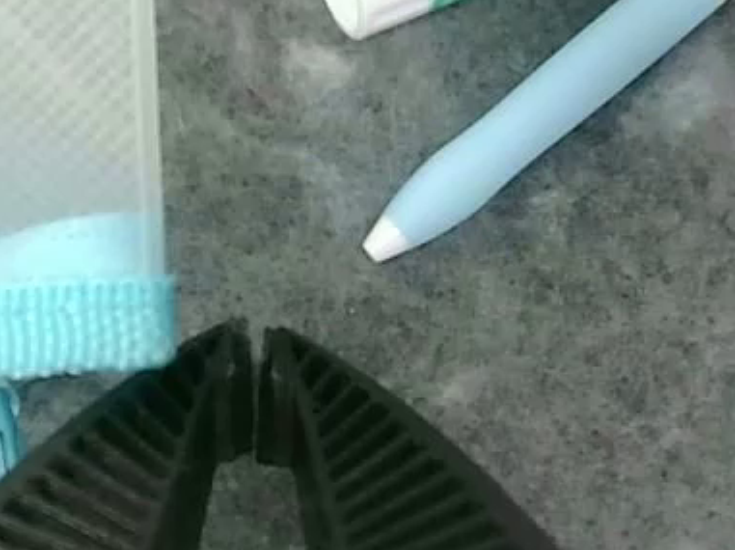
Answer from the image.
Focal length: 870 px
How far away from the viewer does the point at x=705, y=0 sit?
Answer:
About 15.0 centimeters from the camera.
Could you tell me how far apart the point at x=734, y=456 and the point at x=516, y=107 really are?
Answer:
7.1 centimeters
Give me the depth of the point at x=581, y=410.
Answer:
Roughly 15.0 centimeters from the viewpoint.
